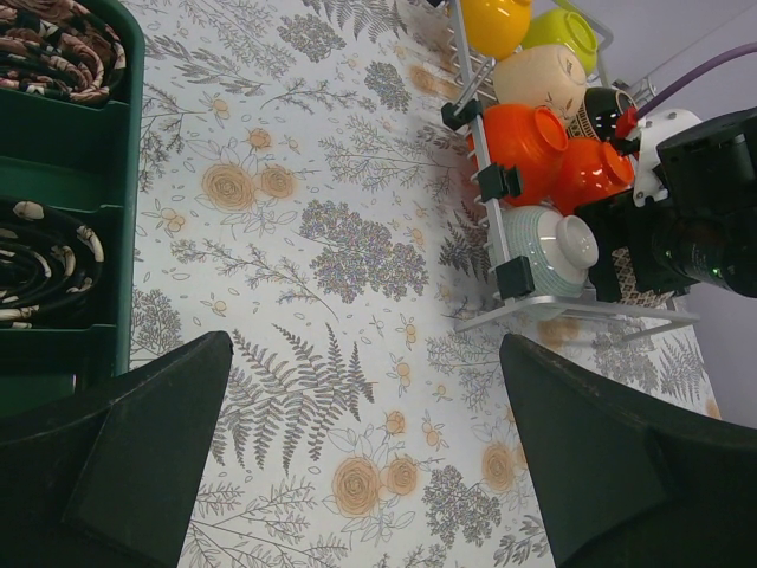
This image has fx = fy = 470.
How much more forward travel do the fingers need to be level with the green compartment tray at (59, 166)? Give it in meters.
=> 0.154 m
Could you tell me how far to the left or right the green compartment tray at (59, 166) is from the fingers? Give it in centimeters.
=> left 18.9 cm
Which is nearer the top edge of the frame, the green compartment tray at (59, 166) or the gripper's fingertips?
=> the green compartment tray at (59, 166)
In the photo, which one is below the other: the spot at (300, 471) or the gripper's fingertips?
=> the spot at (300, 471)
